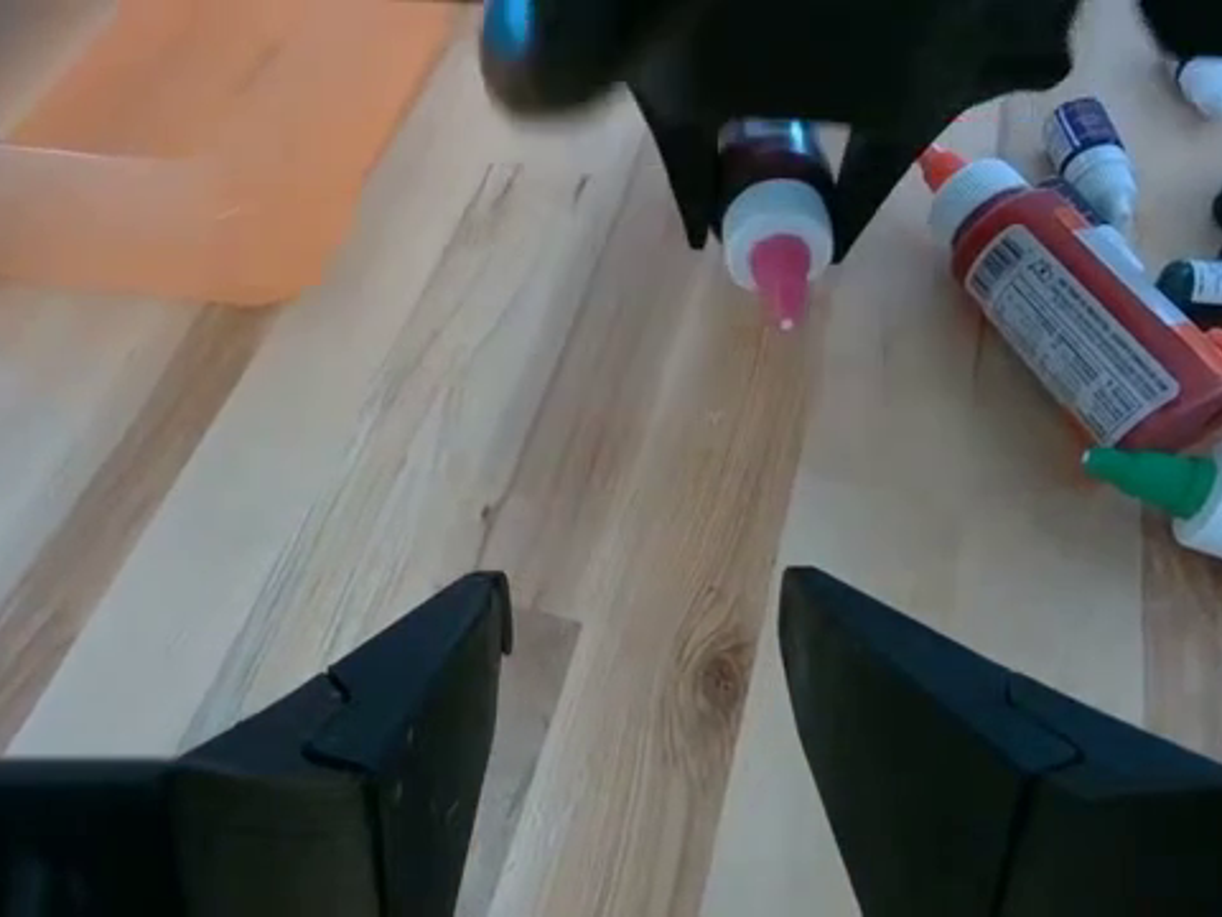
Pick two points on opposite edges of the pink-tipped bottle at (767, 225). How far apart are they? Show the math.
Physical size ≈ 2.6 cm
Edge pixels: (721, 225), (828, 225)
Size in the image = 828 - 721 = 107 px
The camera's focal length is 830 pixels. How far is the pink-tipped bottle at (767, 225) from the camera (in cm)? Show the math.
Distance = focal length × physical size / size in the image = 830 × 2.6 / 107 = 20.2 cm
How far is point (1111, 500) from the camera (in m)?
0.215
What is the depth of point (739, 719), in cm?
19.5
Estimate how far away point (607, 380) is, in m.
0.251
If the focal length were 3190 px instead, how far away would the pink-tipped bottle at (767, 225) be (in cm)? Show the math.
Distance = focal length × physical size / size in the image = 3190 × 2.6 / 107 = 77.5 cm
